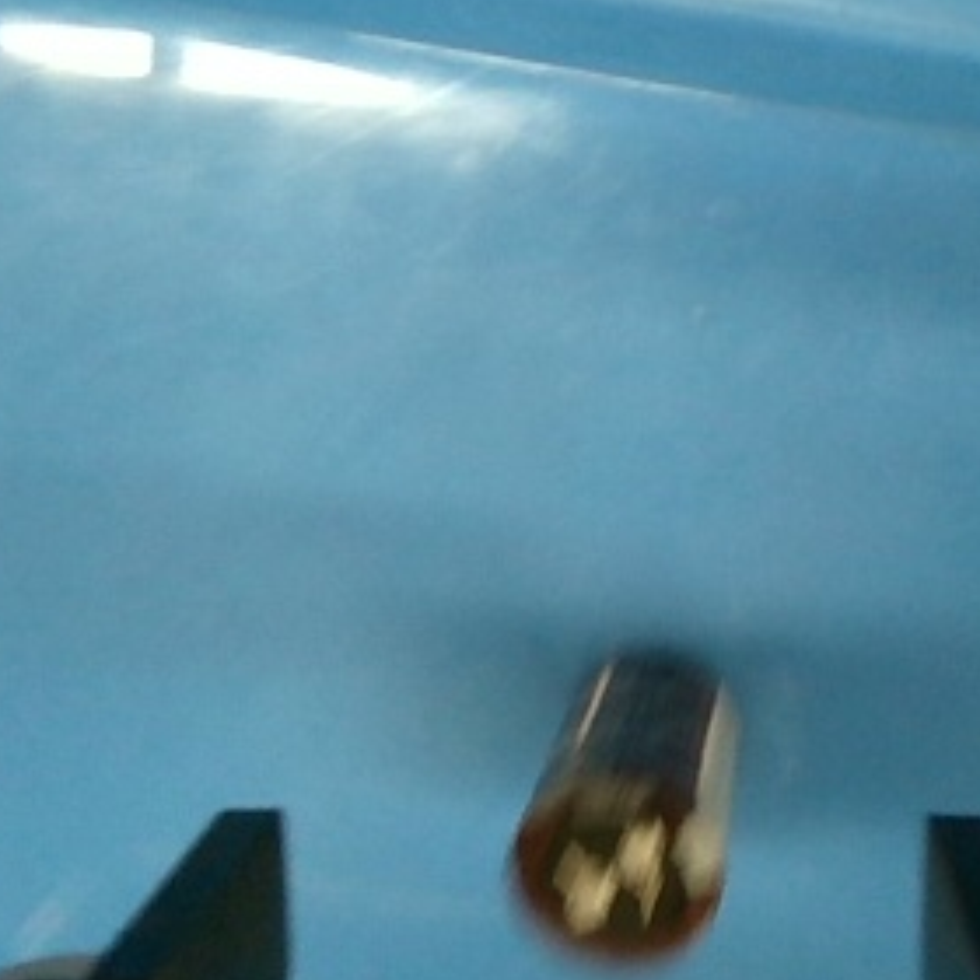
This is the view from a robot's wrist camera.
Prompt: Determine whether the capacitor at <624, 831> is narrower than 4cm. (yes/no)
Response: yes

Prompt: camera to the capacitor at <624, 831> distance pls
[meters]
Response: 0.182m

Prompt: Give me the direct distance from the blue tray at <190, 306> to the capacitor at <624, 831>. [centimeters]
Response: 11.2cm

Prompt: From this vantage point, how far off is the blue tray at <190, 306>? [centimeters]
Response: 22.4cm

